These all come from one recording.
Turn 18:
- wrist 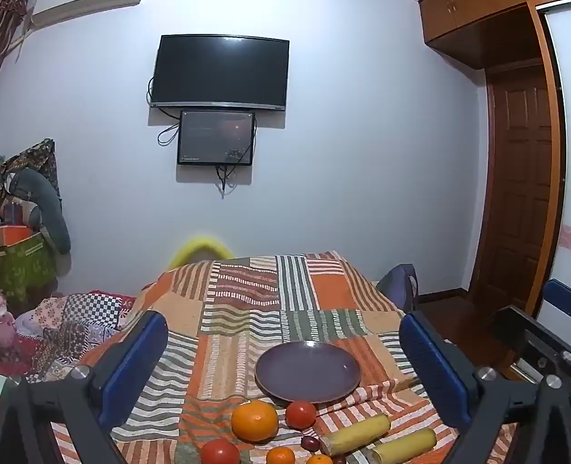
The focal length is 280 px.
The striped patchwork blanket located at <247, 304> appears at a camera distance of 70 cm.
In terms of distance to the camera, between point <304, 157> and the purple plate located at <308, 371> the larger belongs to point <304, 157>.
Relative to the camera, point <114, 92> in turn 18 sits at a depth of 121 cm.
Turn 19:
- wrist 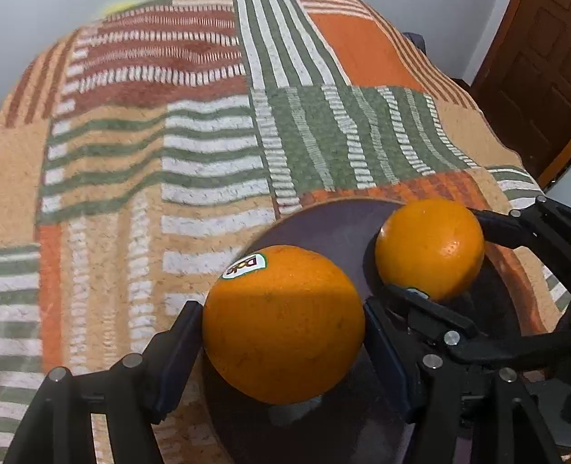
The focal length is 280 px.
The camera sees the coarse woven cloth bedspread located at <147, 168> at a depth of 18 cm.
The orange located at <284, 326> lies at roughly 9 cm from the camera.
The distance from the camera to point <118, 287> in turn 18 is 145 cm.
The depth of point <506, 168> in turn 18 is 163 cm.
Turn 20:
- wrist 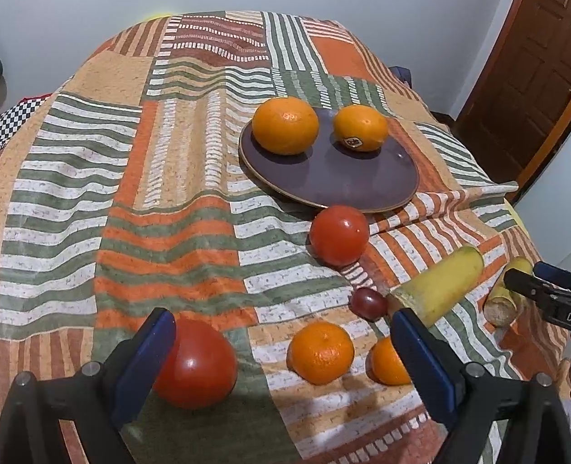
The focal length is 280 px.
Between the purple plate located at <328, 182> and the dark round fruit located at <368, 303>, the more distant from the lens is the purple plate.
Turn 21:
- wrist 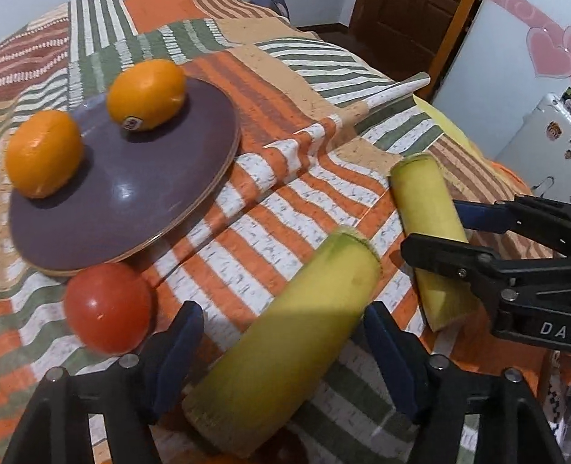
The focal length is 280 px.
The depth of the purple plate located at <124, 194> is 16 cm.
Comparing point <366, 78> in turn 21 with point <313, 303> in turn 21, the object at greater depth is point <366, 78> in turn 21.
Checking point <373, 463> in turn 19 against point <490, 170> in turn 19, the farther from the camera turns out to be point <490, 170> in turn 19.
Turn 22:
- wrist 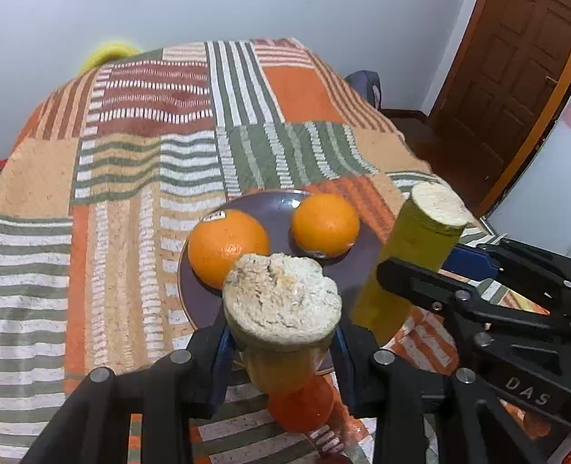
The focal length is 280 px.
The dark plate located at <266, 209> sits 29 cm from the camera.
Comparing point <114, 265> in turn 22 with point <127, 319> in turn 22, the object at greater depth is point <114, 265> in turn 22.
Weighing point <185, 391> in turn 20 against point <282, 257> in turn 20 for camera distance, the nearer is point <185, 391> in turn 20.
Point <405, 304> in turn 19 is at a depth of 12 cm.
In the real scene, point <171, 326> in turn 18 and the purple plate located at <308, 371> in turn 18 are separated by 31 cm, point to point.
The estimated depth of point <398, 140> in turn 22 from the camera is 48 cm.
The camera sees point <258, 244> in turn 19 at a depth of 16 cm.
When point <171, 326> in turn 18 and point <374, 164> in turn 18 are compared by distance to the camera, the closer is point <171, 326> in turn 18.
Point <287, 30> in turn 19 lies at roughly 29 cm from the camera.
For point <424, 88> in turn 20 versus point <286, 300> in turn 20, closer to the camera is point <286, 300> in turn 20.
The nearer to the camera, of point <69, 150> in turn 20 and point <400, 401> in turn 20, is point <400, 401> in turn 20.
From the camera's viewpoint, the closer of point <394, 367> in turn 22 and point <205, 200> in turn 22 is point <394, 367> in turn 22.
